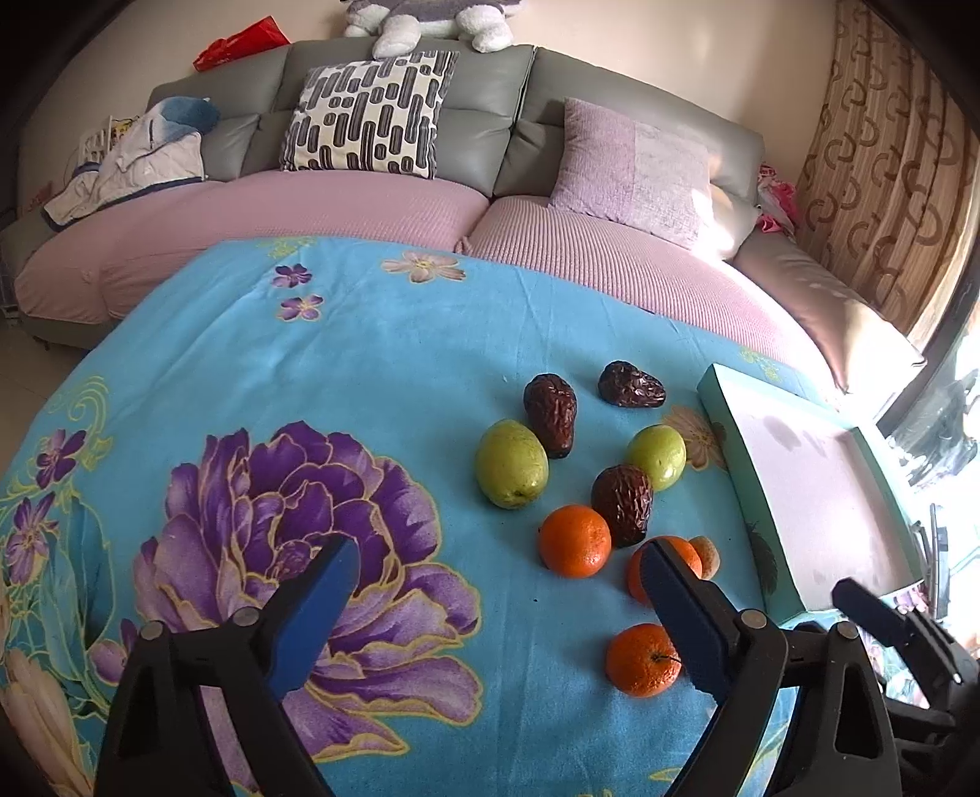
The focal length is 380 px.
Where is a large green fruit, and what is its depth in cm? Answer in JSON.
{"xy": [512, 460], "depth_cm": 18.1}
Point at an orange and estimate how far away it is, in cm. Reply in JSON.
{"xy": [573, 535], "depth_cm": 16.3}
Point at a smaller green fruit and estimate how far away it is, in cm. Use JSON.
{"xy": [658, 449], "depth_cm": 20.8}
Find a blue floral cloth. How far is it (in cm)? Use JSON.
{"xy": [294, 391], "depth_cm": 21.3}
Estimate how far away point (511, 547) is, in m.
0.18
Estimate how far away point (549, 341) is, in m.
0.31
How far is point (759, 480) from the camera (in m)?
0.21
